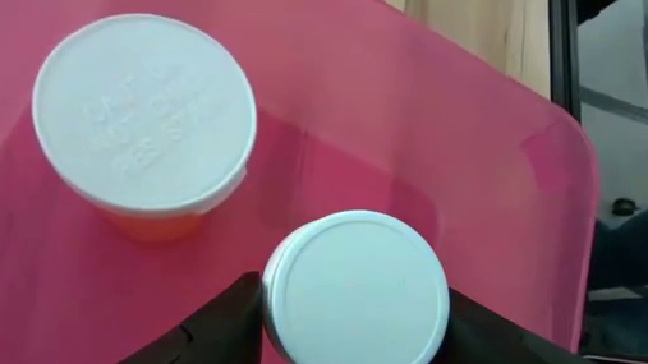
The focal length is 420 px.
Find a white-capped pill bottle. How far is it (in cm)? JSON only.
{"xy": [357, 299], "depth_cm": 7.9}
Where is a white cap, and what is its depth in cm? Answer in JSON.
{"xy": [145, 114], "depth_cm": 8.7}
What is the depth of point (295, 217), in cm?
16.6
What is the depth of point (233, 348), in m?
0.072
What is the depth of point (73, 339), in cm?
13.3
